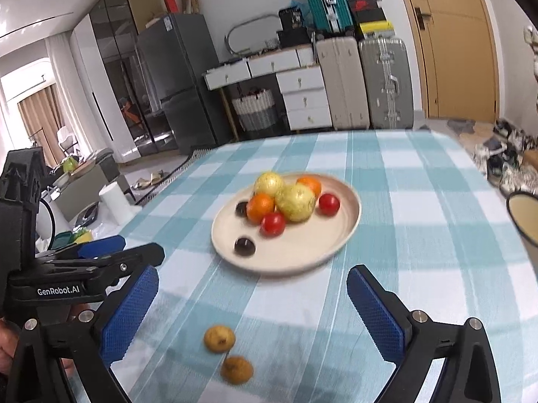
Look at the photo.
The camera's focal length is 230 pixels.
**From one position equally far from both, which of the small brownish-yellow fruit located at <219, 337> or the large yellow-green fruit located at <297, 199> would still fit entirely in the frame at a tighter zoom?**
the small brownish-yellow fruit

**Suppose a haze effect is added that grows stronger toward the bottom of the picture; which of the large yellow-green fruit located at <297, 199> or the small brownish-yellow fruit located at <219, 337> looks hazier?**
the small brownish-yellow fruit

